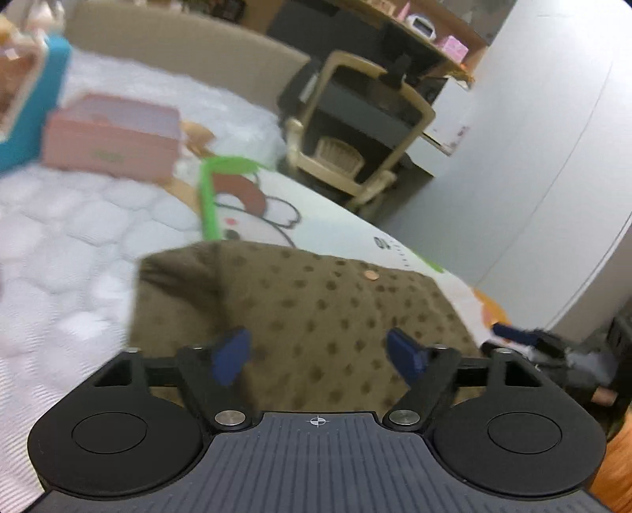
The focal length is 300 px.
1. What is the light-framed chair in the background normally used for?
Sitting on
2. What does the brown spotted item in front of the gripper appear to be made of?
Fabric
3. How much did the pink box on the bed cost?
The photo does not show the price of the pink box, so I cannot tell.
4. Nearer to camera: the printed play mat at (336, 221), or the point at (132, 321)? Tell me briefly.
The point at (132, 321).
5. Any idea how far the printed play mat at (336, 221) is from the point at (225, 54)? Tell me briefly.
Somewhere around 117.9 centimetres.
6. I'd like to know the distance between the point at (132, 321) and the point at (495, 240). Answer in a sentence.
They're about 123.5 centimetres apart.
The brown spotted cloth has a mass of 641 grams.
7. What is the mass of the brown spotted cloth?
The brown spotted cloth has a mass of 641 grams.
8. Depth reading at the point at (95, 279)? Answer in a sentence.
It's about 19.1 centimetres away.
